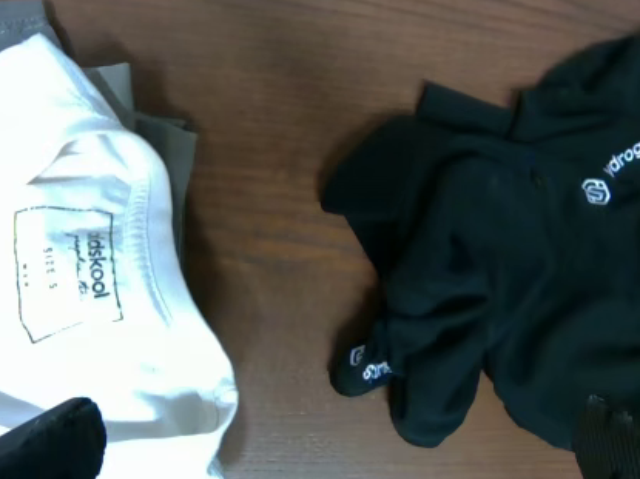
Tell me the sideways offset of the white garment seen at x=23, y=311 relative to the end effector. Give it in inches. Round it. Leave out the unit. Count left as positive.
5
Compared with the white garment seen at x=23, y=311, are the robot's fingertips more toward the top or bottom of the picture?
bottom
